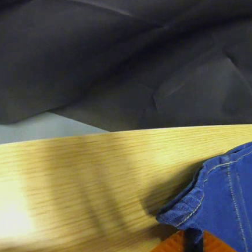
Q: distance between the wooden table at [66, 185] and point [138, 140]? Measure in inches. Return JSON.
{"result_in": 3.4}

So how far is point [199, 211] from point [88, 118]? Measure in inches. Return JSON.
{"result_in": 37.2}

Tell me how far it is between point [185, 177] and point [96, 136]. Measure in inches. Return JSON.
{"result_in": 4.4}

